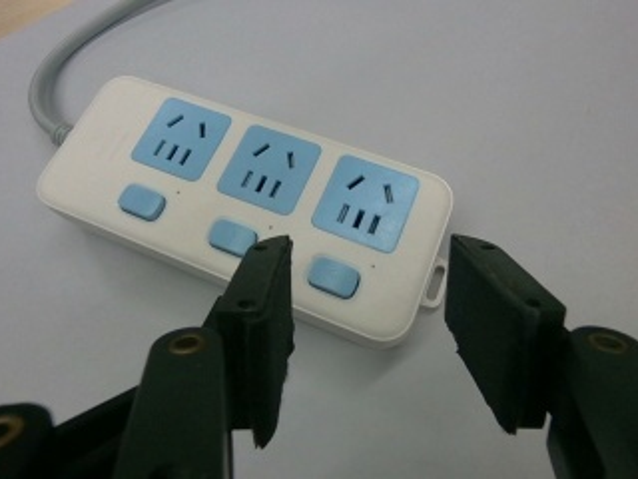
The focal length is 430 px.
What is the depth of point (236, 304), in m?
0.076
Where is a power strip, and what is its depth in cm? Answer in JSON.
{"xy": [184, 174], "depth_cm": 17.8}
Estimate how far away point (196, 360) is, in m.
0.067
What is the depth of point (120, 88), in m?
0.196
